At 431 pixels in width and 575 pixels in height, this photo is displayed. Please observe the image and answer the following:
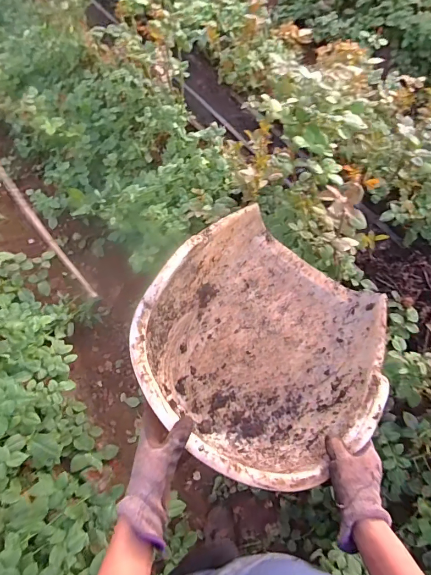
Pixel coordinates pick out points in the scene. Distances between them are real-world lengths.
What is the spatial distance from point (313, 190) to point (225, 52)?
3.104ft

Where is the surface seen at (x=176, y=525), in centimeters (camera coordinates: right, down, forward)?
(-11.6, 71.3, 112.0)

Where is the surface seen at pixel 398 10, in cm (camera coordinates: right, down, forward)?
(92.5, -139.6, 188.4)

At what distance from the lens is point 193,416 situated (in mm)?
683

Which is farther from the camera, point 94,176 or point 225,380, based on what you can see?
point 94,176

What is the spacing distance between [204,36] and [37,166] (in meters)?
1.040

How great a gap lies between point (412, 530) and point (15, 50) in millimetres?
2440

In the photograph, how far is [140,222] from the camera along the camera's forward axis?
1.431m

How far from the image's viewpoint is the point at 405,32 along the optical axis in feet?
6.042

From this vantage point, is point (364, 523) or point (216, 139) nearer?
point (364, 523)

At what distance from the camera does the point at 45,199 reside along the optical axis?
155.7 centimetres

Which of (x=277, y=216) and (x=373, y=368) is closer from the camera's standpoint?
(x=373, y=368)

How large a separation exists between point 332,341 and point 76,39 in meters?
1.700

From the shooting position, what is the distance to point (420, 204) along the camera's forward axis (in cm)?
113.7

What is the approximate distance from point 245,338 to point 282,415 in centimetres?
15.5

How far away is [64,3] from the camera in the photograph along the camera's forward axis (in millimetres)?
1546

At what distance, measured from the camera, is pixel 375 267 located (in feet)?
3.969

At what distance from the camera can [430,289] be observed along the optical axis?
1.055m

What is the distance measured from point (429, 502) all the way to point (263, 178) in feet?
3.121

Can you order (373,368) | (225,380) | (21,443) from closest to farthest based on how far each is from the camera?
(373,368) → (225,380) → (21,443)

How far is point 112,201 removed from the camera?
4.617ft

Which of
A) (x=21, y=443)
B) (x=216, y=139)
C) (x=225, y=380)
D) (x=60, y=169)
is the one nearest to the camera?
(x=225, y=380)

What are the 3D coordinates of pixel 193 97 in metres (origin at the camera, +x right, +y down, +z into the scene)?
(-0.095, -0.807, 1.587)
